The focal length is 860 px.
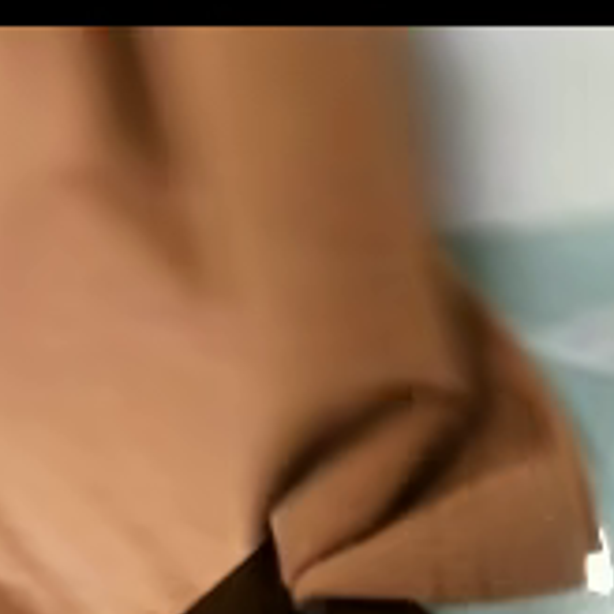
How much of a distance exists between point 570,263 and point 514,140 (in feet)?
0.07

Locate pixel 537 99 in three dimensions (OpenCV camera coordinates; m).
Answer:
(0.034, -0.031, 0.131)

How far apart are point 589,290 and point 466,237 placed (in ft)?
0.08

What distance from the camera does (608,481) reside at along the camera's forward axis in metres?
0.15

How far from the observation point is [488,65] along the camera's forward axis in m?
0.13

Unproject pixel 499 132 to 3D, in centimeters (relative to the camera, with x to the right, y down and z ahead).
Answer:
(3.0, -2.7, 13.8)

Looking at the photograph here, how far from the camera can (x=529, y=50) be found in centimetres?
12.9

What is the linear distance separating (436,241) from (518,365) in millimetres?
27

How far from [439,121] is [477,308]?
34mm

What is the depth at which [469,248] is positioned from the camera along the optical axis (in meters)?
0.15

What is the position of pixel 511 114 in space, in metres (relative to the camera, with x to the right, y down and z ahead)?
(0.031, -0.029, 0.135)

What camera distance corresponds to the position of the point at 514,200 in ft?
0.47

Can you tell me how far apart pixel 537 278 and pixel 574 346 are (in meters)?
0.01

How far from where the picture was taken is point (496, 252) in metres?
0.15

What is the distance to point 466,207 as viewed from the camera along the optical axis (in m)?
0.15

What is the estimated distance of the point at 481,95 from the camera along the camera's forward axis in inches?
5.42

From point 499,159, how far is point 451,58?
0.02 m

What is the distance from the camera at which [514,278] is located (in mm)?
150
